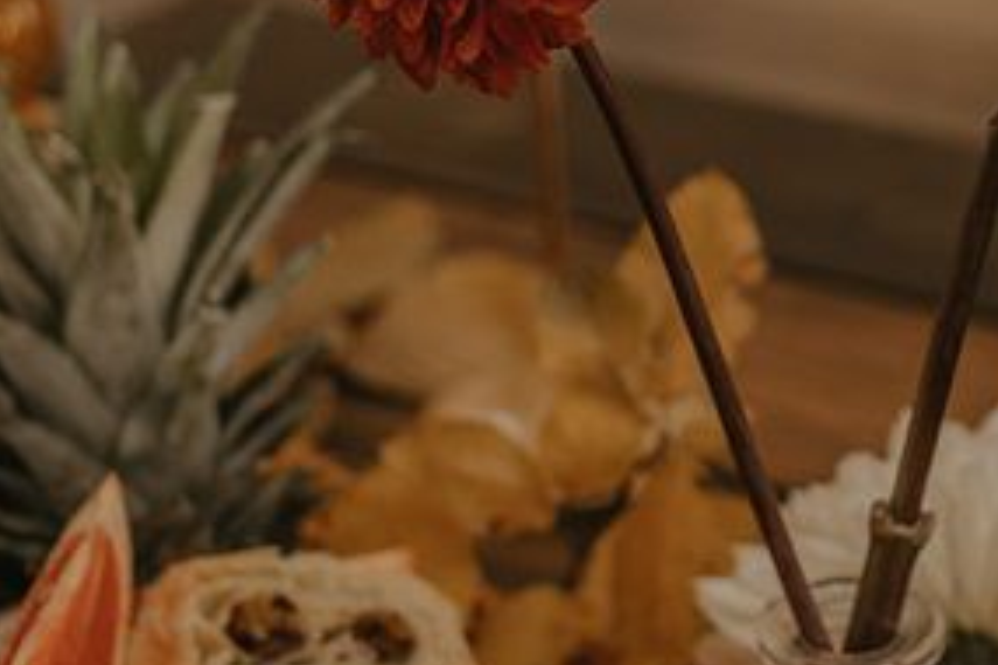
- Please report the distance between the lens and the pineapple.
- 91.0 centimeters
